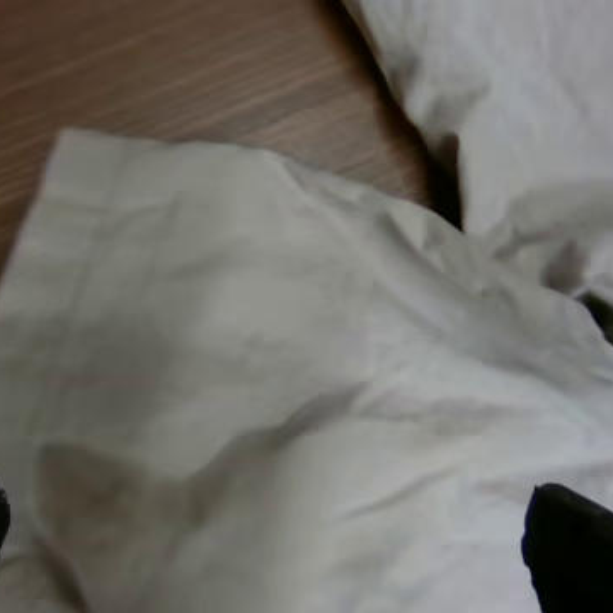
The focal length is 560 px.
[request] In a straight line, how far is the cloth at (285, 390) from the fingertips? Roughly is fine.
[reply] approx. 15 cm
